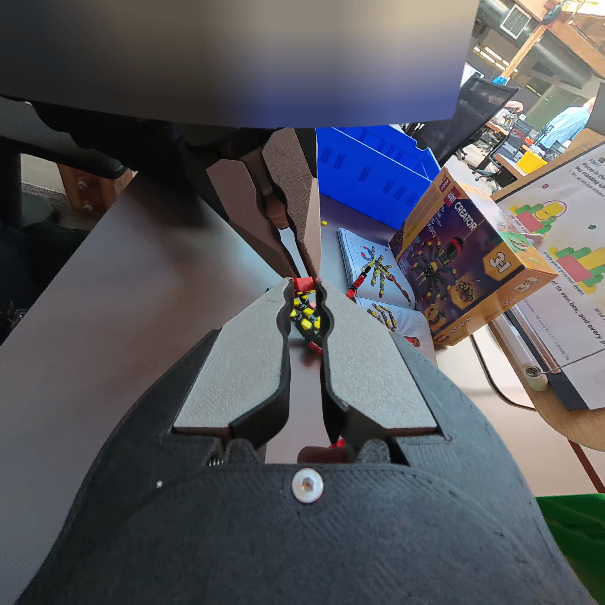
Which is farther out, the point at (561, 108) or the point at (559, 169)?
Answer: the point at (561, 108)
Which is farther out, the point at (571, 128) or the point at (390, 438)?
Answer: the point at (571, 128)
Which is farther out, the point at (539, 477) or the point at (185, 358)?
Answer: the point at (539, 477)
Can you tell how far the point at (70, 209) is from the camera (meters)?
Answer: 1.135 meters
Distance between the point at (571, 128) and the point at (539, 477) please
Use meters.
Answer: 5.235 meters
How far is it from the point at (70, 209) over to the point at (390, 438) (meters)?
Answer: 1.533 meters
